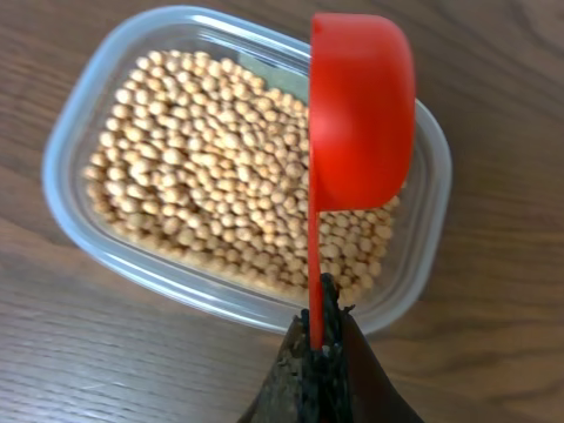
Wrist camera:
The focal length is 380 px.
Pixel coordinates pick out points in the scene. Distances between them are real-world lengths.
The estimated distance from the point at column 18, row 273 to the point at column 170, row 134 is 4.5 inches.
The estimated distance from the point at column 289, row 223 to the point at column 98, row 296 is 4.4 inches.
The estimated distance from the point at column 0, row 127 to the point at column 409, row 254 is 8.9 inches.
The point at column 289, row 223 is at a depth of 7.4 inches.
From where the picture was taken, the point at column 102, row 182 is about 6.4 inches away.
From the lens, the point at column 0, row 127 is about 8.6 inches away.
The camera is separated from the point at column 170, row 134 by 6.9 inches.
